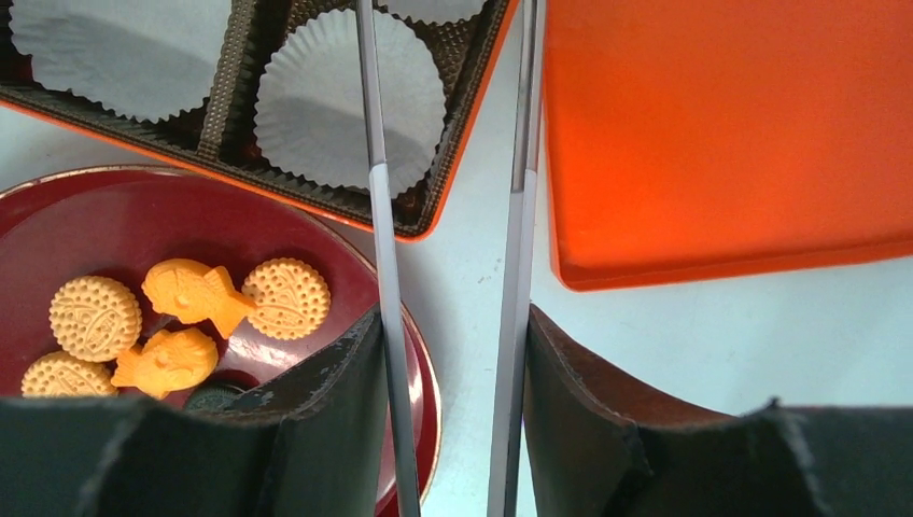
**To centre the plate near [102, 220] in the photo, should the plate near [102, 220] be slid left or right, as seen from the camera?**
right

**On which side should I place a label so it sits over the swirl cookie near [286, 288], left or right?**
left

